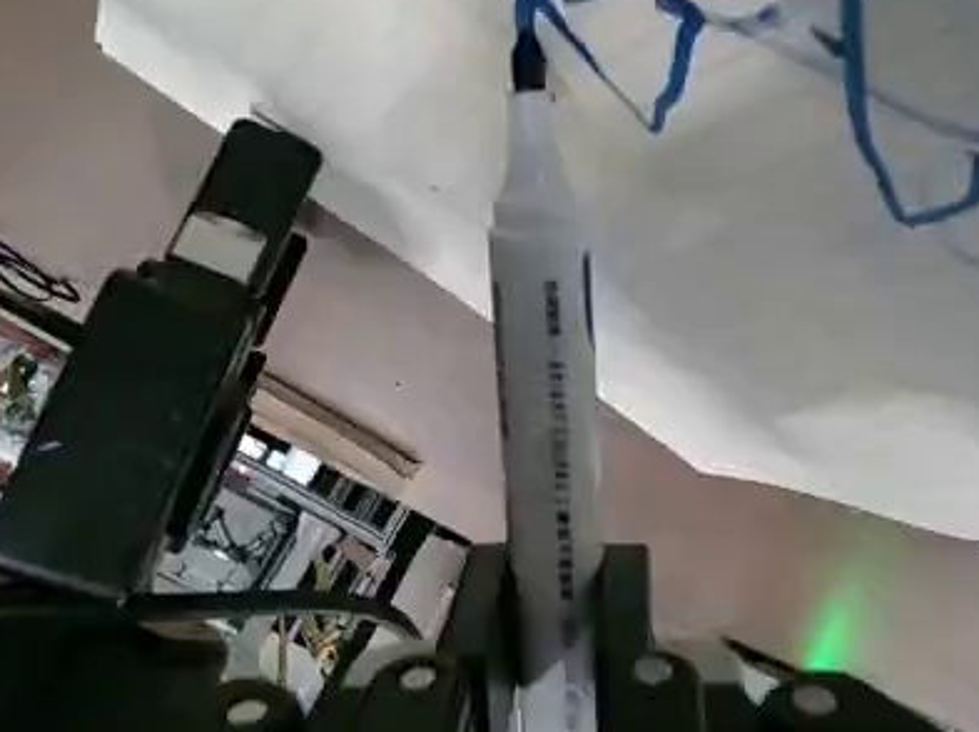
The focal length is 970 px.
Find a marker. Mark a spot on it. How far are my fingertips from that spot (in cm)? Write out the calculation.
Where the fingertips would meet: pixel (565, 583), depth ≈ 15.6 cm
Marker: pixel (534, 240), depth ≈ 13.1 cm
Forward = object depth - fingertip depth = 13.1 - 15.6 = -2.5 cm
Right of the fingertips ≈ -0.3 cm
Down from the fingertips ≈ -5.5 cm
Distance = √(forward² + right² + down²) = √((-2.5)² + (-0.3)² + (-5.5)²) = 6.0 cm
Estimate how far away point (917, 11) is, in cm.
9.4
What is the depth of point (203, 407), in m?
0.19
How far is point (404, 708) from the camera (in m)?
0.10
